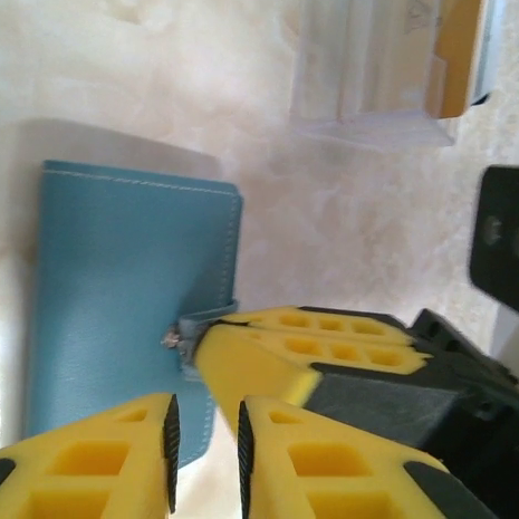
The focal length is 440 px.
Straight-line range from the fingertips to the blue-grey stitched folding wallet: two inches.
